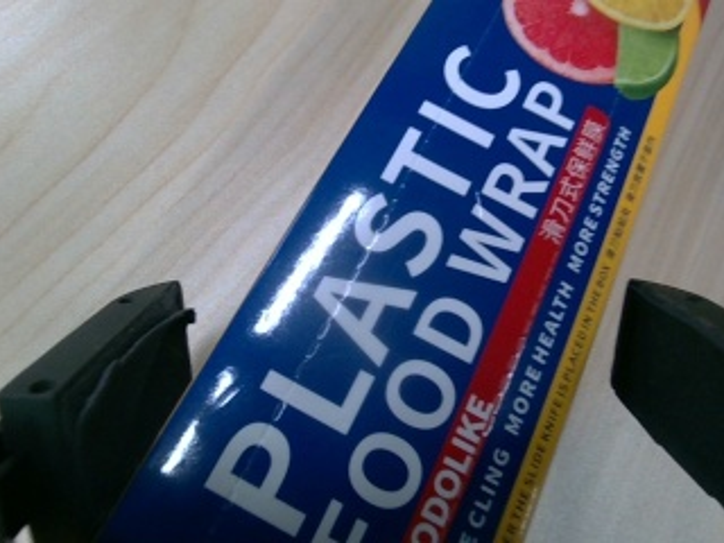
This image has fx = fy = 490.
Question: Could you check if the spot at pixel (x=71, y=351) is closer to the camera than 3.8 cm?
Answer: No

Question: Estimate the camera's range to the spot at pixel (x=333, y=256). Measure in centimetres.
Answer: 7.6 cm

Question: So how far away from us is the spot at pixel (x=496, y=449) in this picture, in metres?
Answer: 0.072 m

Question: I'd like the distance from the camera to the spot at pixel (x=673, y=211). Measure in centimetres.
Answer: 15.2 cm

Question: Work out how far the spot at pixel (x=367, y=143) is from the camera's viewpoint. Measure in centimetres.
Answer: 8.2 cm

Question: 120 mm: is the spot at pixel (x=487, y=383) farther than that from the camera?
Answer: No

